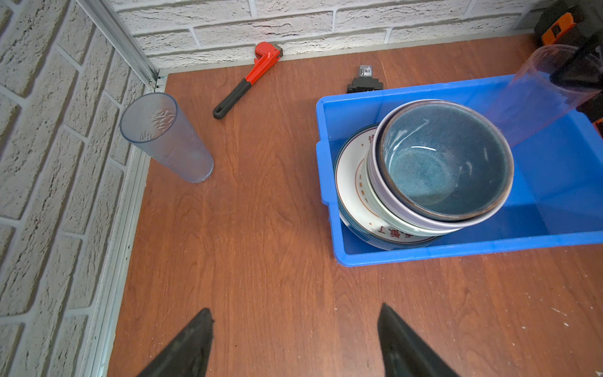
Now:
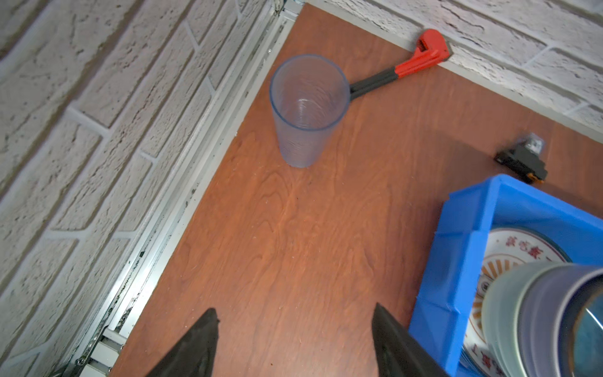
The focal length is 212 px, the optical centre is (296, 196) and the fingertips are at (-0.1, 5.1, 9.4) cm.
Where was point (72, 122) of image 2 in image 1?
out of view
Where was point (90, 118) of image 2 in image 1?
out of view
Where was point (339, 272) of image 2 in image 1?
[263, 239]
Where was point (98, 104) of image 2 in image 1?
[1, 204]
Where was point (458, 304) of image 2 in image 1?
[324, 196]
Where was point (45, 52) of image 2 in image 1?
out of view
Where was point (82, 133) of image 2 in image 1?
out of view
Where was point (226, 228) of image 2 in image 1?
[160, 257]
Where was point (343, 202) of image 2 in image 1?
[246, 186]
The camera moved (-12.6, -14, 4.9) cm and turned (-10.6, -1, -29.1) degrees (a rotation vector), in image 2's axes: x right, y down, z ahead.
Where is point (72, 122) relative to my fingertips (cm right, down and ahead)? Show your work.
Match in image 1: out of view, so can't triangulate
Estimated depth ≈ 19.6 cm
Right of the camera ≈ -20.7 cm
Down from the camera ≈ -6.5 cm
Offset = (right, down, depth) - fingertips = (-20.7, -6.5, 19.6) - (-0.1, 5.1, 9.4) = (-20.6, -11.6, 10.2) cm
Between the fingers? no
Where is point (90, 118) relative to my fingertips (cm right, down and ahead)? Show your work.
Match in image 1: out of view, so can't triangulate
Estimated depth ≈ 20.9 cm
Right of the camera ≈ -20.3 cm
Down from the camera ≈ -7.3 cm
Offset = (right, down, depth) - fingertips = (-20.3, -7.3, 20.9) - (-0.1, 5.1, 9.4) = (-20.2, -12.4, 11.5) cm
Between the fingers? no
